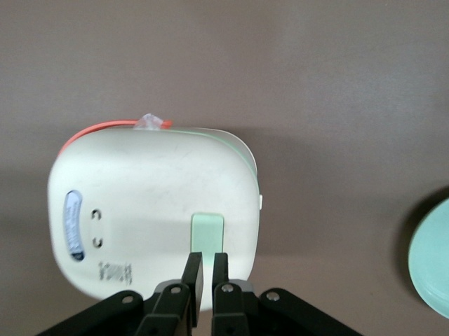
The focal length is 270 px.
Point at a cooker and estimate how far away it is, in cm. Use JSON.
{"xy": [155, 203], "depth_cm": 21.6}
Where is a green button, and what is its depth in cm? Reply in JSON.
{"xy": [208, 234], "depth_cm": 21.7}
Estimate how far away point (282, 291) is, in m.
0.104
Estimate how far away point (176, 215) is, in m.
0.216
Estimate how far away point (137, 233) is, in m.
0.222
